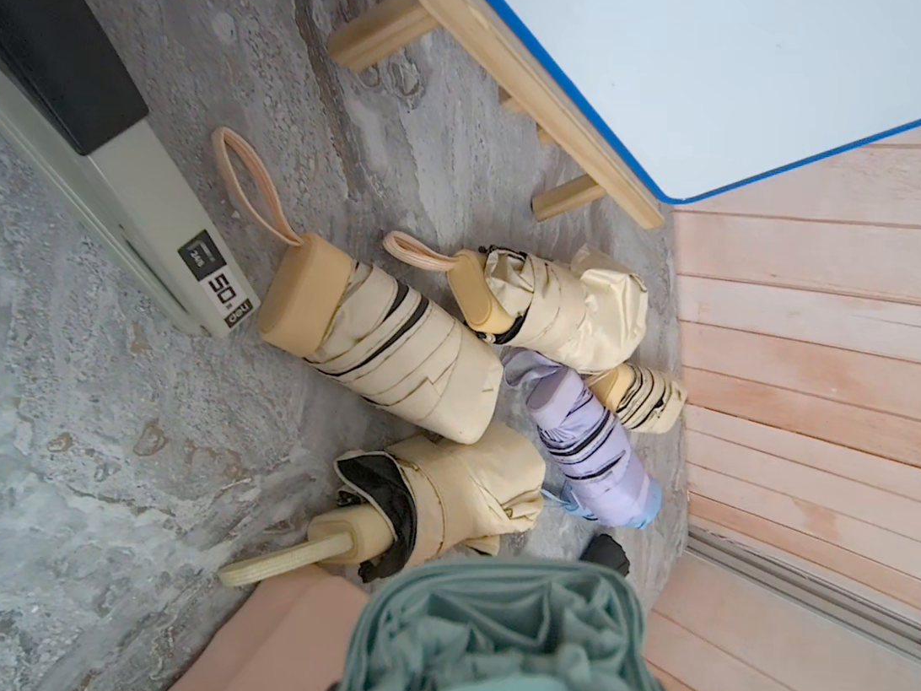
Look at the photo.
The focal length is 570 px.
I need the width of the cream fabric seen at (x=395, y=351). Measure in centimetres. 6.1 cm
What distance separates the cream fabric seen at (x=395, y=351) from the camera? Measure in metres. 0.302 m
